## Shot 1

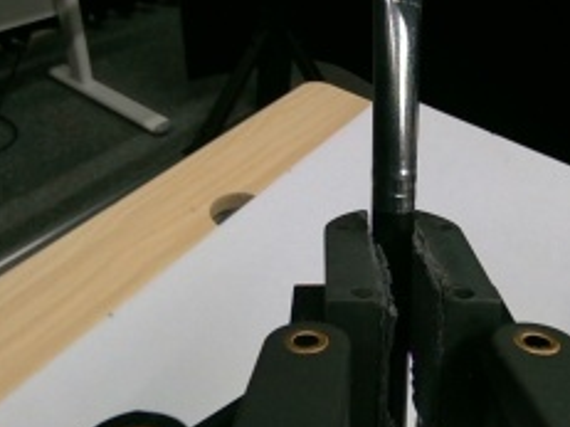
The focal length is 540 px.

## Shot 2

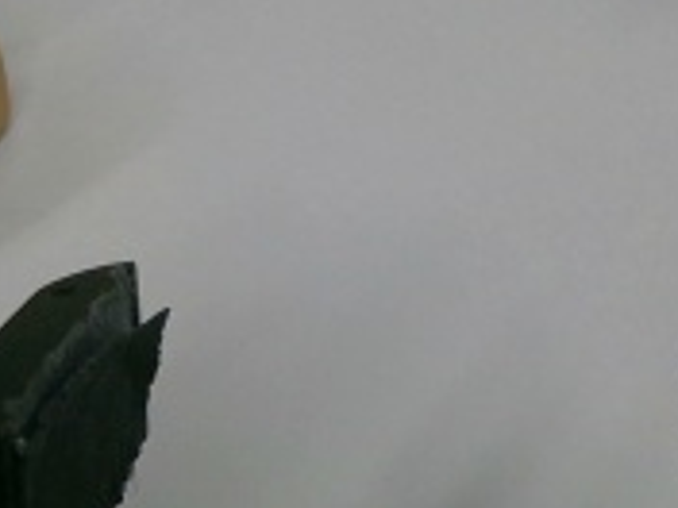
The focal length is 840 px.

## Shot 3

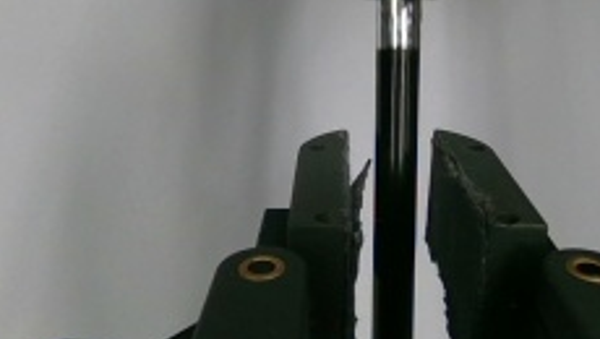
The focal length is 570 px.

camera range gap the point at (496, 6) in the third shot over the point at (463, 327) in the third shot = 13.5cm
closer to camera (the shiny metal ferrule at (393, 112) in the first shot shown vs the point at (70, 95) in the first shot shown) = the shiny metal ferrule at (393, 112) in the first shot shown
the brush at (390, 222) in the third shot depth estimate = 9.1cm
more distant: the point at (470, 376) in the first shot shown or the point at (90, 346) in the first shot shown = the point at (90, 346) in the first shot shown
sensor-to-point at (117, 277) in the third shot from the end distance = 40.7cm
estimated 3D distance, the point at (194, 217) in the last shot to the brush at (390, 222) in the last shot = 12.0cm
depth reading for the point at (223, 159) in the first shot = 52.6cm
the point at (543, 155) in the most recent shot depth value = 19.6cm
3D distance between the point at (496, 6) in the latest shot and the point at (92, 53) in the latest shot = 16.1cm
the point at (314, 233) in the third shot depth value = 7.8cm
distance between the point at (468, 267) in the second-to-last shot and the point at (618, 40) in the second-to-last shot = 11.6cm
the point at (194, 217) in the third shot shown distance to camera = 19.9cm
